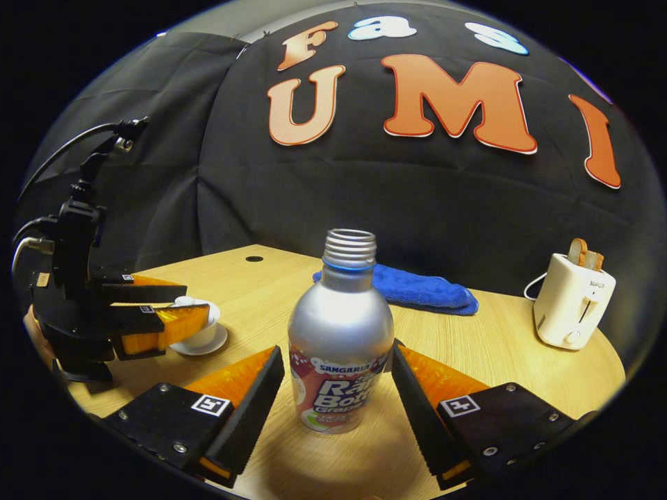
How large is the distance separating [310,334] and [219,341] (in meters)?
0.219

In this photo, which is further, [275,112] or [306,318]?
[275,112]

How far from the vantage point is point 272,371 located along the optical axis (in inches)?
4.55

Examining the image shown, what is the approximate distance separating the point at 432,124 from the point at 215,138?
0.780 meters

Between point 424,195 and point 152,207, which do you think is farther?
point 152,207

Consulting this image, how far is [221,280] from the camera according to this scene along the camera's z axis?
46.0 centimetres

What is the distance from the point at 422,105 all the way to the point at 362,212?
0.342m

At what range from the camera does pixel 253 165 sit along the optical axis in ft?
2.165

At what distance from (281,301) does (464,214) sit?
42.9 cm

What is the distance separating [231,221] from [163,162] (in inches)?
16.15

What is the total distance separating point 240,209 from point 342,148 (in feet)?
1.480

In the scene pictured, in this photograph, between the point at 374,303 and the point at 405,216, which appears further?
the point at 405,216

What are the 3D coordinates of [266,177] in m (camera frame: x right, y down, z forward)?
(-0.213, -0.262, 0.649)

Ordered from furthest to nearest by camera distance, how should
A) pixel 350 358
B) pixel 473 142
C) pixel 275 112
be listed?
1. pixel 275 112
2. pixel 473 142
3. pixel 350 358

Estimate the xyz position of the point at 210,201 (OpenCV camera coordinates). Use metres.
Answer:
(-0.495, -0.223, 0.775)

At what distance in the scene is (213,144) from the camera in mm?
705

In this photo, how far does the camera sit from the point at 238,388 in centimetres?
8.5

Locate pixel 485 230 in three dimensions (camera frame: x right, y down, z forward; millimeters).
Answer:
(335, -52, 407)

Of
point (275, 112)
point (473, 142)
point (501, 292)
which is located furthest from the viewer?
point (275, 112)

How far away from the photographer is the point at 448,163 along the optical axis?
397 millimetres

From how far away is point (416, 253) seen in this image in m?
0.509

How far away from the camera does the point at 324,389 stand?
10.5 cm

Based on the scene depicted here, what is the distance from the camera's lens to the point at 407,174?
0.454 m
